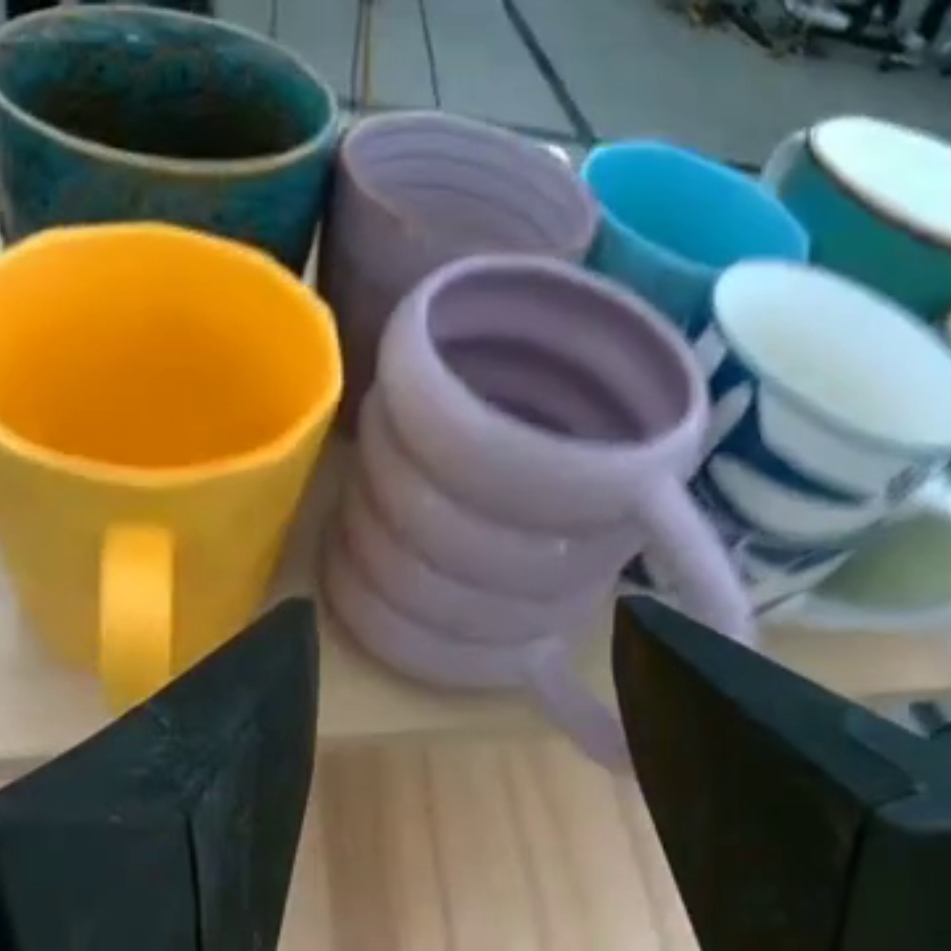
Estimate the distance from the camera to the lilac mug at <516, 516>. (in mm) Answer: 203
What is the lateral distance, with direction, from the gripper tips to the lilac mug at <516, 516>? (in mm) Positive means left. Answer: -18
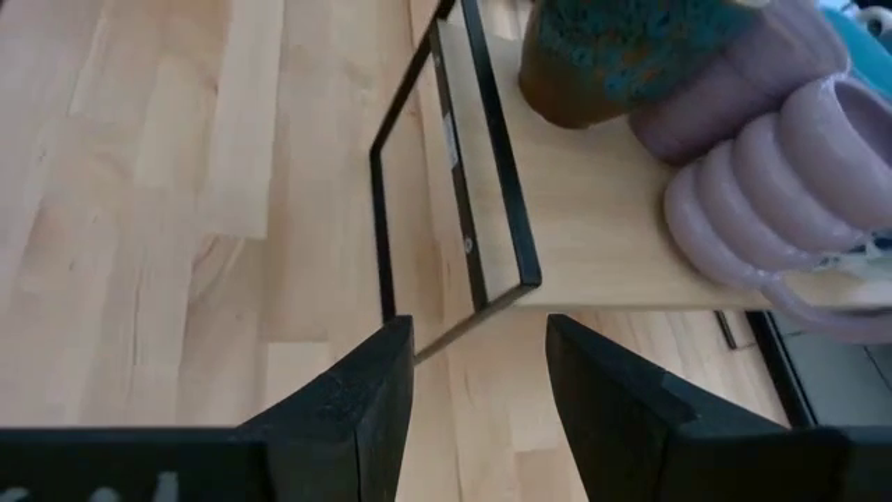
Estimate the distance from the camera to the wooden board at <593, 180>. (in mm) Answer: 296
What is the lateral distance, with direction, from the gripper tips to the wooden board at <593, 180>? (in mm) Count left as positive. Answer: -88
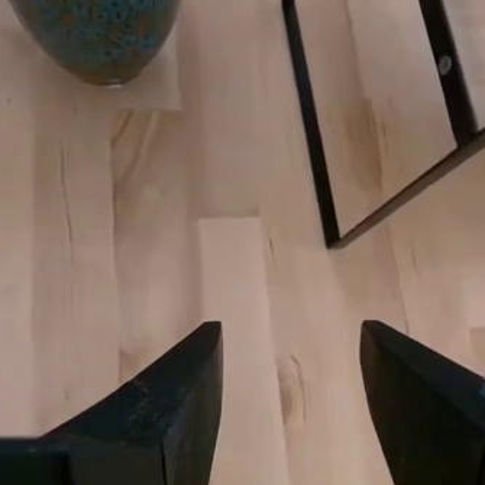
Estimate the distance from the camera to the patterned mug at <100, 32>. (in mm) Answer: 237
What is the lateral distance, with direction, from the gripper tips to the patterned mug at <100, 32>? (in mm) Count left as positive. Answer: 88
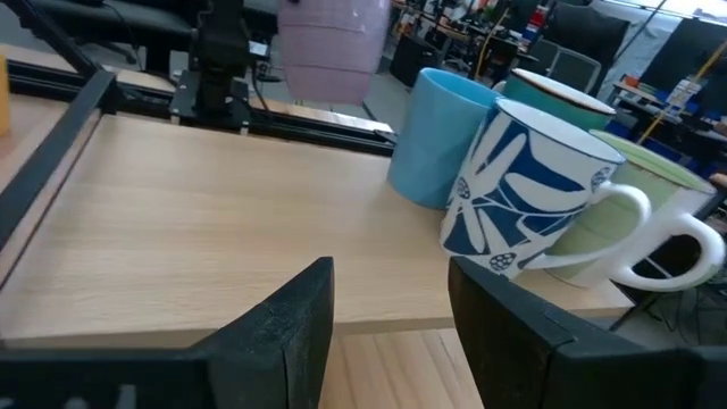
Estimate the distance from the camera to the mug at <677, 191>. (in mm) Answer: 226
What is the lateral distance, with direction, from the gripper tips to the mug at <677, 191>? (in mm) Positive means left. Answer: -187
